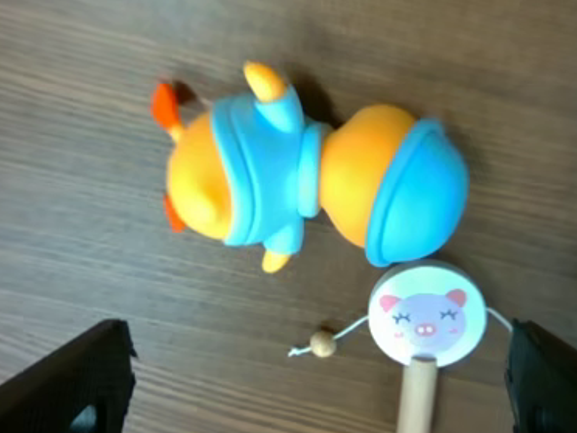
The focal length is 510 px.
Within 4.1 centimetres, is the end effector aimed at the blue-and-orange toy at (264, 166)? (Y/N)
Y.

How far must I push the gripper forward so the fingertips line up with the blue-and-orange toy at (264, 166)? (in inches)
3.1 inches.

